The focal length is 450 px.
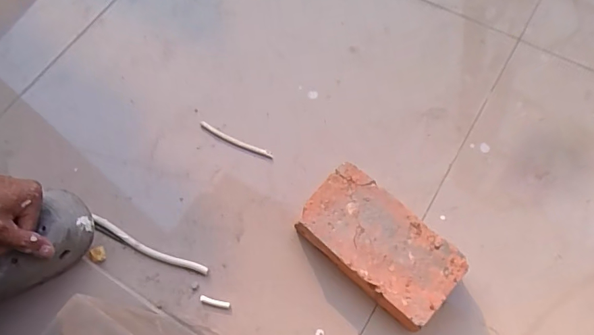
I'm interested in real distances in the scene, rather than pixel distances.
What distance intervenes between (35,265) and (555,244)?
2.054ft

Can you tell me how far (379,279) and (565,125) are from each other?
380 millimetres

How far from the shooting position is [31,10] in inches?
27.54

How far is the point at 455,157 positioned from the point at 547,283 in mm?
192

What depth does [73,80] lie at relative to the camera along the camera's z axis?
2.217ft

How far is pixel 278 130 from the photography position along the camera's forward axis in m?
0.639

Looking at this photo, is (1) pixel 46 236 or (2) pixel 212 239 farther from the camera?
(2) pixel 212 239

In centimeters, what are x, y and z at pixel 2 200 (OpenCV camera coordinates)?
(-30.8, 3.4, 46.9)

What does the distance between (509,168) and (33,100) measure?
701 mm

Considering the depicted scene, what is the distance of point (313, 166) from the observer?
0.607 m

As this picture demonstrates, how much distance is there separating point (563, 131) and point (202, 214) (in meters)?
0.521

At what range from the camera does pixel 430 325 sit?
1.713 ft

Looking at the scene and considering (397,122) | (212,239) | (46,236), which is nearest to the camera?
(46,236)

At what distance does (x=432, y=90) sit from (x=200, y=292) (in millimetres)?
431

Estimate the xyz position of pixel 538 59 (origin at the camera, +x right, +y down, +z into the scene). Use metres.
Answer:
(0.377, -0.169, 0.698)

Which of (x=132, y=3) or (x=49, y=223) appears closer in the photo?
(x=49, y=223)

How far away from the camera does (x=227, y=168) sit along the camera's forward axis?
611 mm

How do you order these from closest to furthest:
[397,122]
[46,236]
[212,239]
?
[46,236] → [212,239] → [397,122]

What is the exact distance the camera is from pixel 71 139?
0.655 m

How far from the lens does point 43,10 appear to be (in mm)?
700

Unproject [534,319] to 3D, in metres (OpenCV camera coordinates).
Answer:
(0.281, 0.180, 0.530)

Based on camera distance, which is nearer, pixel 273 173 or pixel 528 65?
pixel 273 173

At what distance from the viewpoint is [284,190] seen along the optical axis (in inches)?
23.69
